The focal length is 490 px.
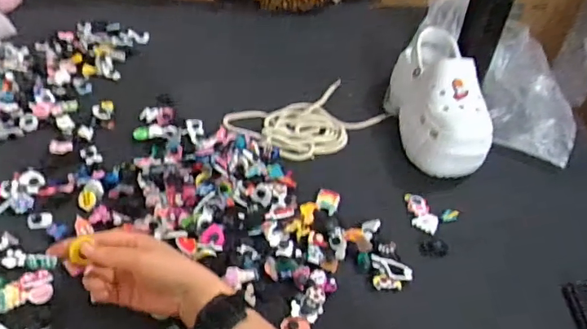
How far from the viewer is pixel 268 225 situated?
1.906 feet

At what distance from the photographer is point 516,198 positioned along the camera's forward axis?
83.3cm

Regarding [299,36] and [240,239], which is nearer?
[240,239]

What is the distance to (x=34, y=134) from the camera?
0.697 meters

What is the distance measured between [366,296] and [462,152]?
0.237m

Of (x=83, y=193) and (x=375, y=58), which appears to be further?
(x=375, y=58)

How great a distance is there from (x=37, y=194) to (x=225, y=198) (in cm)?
23.4

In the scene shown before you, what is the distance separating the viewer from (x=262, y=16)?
3.365ft

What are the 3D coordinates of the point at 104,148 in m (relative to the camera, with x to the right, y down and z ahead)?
(-0.261, -0.022, 0.680)

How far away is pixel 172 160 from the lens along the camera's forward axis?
0.657 meters

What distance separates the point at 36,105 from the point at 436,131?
57.7cm

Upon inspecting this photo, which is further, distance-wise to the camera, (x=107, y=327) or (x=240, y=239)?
(x=240, y=239)

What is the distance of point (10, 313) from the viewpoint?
19.53 inches

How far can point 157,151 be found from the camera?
2.213ft

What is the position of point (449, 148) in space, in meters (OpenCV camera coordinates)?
(0.207, -0.021, 0.651)

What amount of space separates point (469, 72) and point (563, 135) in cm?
18.1

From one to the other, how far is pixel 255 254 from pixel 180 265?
0.354 feet

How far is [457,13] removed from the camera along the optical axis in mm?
959

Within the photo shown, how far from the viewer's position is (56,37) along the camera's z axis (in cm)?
86.7

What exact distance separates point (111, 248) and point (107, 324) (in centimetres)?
8.5

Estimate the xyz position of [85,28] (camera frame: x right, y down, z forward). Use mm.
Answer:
(-385, -252, 909)

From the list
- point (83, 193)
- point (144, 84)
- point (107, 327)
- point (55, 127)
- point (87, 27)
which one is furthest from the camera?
point (87, 27)

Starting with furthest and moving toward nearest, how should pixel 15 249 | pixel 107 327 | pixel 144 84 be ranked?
pixel 144 84 > pixel 15 249 > pixel 107 327
